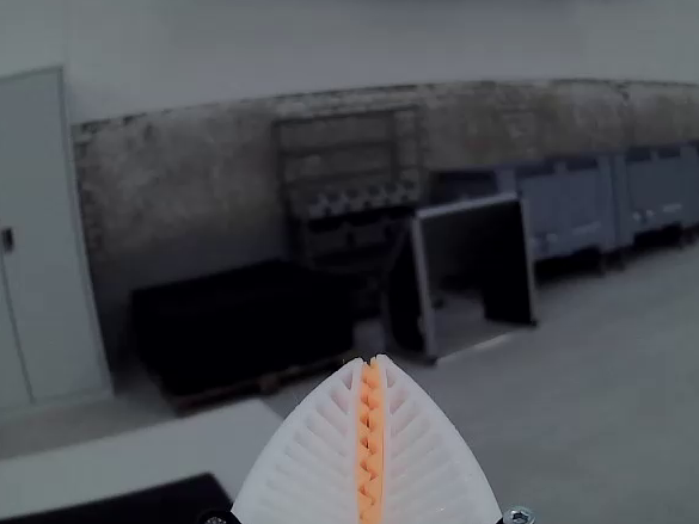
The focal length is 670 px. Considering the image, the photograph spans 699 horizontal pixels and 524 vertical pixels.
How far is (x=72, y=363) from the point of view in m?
3.320

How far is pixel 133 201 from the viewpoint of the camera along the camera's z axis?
3886 mm

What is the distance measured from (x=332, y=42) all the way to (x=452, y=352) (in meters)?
2.204

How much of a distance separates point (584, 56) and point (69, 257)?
4.422 m

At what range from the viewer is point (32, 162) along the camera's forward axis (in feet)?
10.070

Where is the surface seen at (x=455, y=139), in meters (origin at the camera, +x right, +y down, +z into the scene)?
(0.780, -0.907, 4.760)

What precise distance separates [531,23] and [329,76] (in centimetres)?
187.5

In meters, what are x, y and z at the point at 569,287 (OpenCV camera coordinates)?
(1.638, 0.186, 4.709)

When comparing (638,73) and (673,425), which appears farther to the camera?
(638,73)

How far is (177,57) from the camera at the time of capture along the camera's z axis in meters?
3.864

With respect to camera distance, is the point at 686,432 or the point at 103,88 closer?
the point at 686,432

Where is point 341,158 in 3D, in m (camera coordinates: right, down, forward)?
(-0.057, -0.699, 4.422)

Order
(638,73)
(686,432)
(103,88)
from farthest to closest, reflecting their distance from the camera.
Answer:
(638,73) → (103,88) → (686,432)

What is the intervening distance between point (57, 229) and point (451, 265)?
7.091ft

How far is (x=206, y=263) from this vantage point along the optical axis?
4.170 meters

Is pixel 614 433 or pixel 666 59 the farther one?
pixel 666 59

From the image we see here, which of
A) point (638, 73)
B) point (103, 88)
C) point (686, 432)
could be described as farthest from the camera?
point (638, 73)

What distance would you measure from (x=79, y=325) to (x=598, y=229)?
3690 millimetres

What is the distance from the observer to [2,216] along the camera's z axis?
3036 mm

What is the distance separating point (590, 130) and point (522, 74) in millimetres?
895

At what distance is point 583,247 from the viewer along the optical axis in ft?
15.450

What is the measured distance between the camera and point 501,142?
4.932 metres

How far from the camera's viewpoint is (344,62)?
432.7cm
